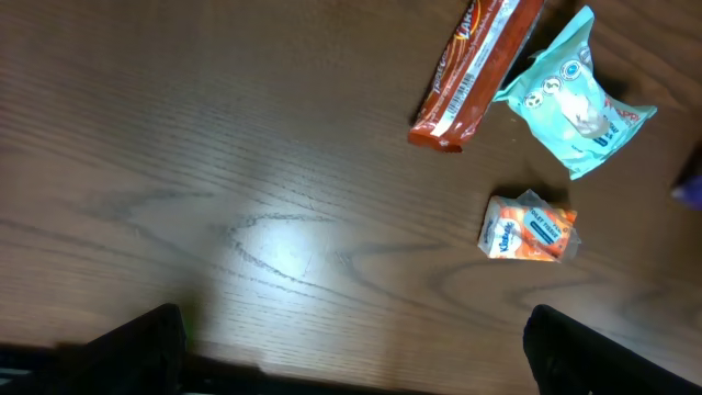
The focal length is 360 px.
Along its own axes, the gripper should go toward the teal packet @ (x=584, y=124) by 18 centimetres right and 0 centimetres up.
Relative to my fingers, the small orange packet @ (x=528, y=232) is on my right.
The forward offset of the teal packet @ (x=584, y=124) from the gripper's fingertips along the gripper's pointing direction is 20 centimetres.
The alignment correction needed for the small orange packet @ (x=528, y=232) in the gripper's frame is 15 centimetres right and 9 centimetres down.
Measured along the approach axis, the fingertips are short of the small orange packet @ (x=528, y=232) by 20 centimetres.
